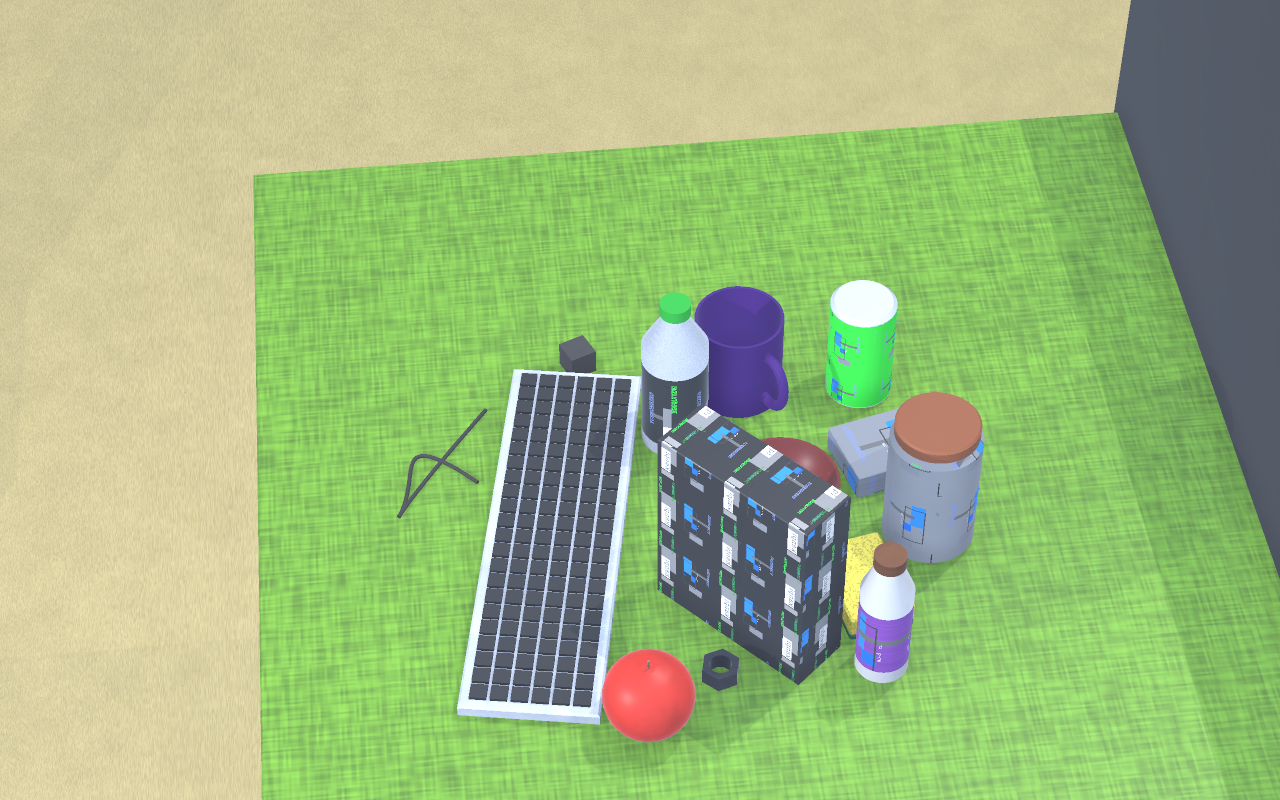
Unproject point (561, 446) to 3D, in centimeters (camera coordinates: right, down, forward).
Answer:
(-7.7, 4.6, 274.8)

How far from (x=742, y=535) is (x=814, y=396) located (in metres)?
0.37

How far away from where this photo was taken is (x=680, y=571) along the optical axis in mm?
2592

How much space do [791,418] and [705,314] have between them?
0.14 meters

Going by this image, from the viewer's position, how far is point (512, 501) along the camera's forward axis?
269.8cm

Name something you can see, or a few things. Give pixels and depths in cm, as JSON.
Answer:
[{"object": "jar", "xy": [933, 476], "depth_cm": 256.9}]

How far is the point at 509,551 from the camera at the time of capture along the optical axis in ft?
8.71

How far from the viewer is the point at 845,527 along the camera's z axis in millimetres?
2466

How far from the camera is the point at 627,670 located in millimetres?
2479

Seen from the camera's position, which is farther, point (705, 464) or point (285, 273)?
point (285, 273)

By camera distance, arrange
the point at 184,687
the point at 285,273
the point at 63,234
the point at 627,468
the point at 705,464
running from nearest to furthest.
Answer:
1. the point at 705,464
2. the point at 627,468
3. the point at 285,273
4. the point at 184,687
5. the point at 63,234

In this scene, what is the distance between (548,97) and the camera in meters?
4.47

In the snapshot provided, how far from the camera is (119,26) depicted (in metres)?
4.60

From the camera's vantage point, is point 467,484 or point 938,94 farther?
point 938,94

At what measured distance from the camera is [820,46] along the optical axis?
4.56 m

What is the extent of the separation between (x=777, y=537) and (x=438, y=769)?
0.37m

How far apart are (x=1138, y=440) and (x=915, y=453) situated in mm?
322

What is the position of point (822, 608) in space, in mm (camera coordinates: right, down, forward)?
(164, 188, 2516)
